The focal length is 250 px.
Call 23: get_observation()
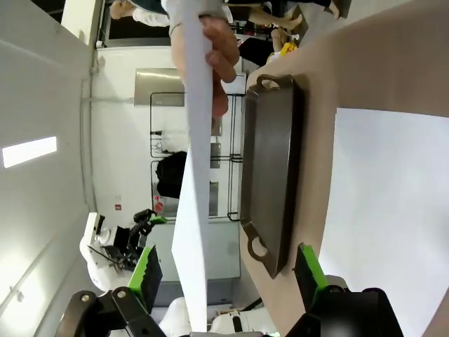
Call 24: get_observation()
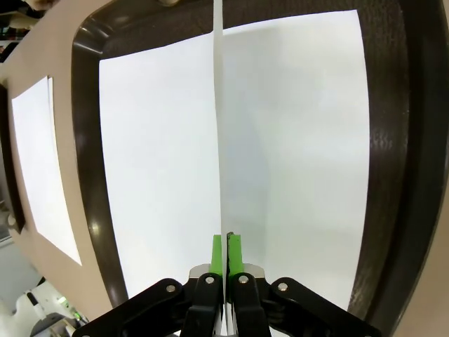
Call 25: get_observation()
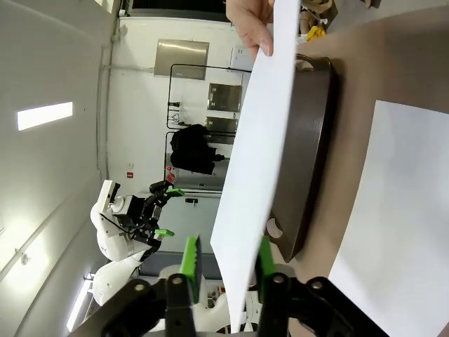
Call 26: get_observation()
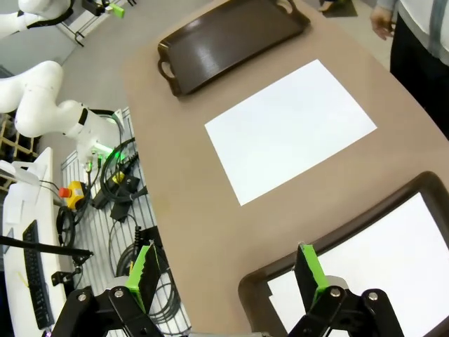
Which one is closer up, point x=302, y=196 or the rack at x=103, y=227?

point x=302, y=196

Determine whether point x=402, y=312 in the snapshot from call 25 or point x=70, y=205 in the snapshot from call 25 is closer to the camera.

point x=402, y=312 in the snapshot from call 25

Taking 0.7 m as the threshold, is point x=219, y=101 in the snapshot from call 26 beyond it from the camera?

No

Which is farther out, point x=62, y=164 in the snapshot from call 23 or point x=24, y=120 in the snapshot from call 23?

point x=62, y=164 in the snapshot from call 23

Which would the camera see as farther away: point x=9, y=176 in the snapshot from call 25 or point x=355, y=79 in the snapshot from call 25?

point x=9, y=176 in the snapshot from call 25

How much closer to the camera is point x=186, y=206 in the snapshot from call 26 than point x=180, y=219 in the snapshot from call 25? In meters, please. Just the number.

4.28

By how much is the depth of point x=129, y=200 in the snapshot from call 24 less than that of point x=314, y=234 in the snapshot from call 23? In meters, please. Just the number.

0.15

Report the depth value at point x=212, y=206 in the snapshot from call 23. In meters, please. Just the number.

4.60

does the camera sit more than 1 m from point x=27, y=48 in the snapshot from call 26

Yes

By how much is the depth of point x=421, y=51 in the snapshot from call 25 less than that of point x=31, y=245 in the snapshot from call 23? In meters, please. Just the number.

1.93

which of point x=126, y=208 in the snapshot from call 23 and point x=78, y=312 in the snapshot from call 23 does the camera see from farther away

point x=126, y=208 in the snapshot from call 23

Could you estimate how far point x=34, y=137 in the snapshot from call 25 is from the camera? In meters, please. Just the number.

2.06

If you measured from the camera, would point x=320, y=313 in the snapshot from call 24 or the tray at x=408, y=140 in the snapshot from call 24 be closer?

point x=320, y=313 in the snapshot from call 24

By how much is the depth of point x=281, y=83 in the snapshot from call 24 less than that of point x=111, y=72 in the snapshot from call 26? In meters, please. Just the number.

2.33

